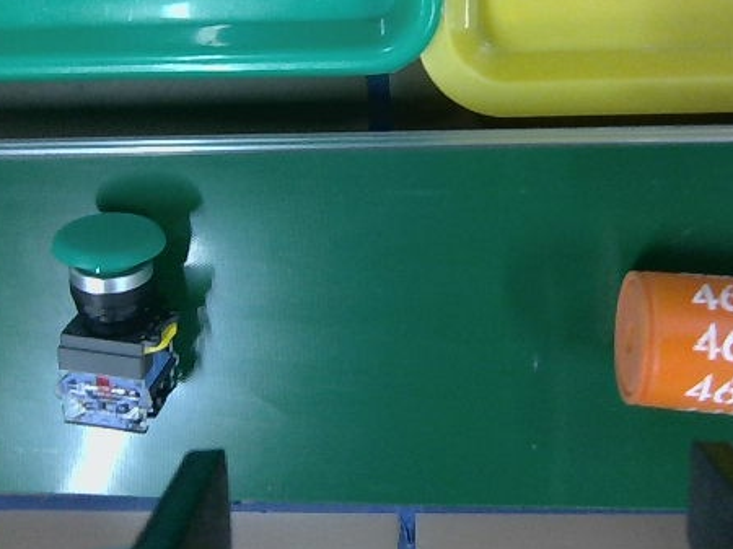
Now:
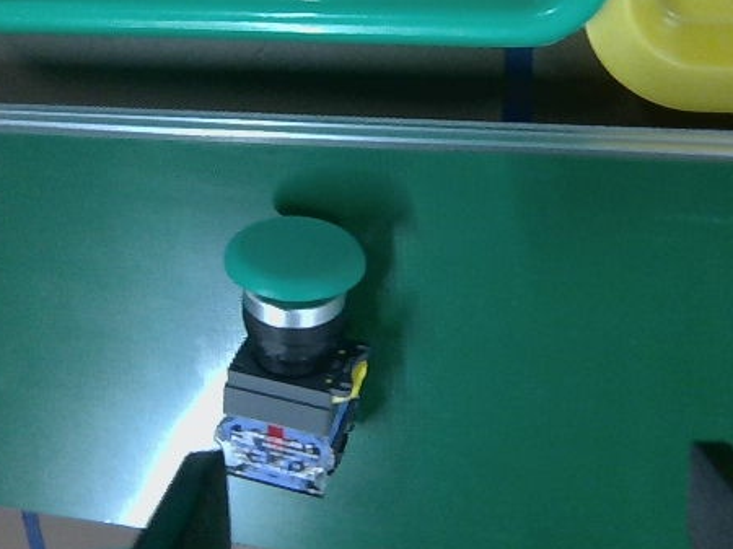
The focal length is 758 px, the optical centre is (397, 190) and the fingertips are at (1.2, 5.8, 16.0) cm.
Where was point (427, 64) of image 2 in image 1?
[308, 94]
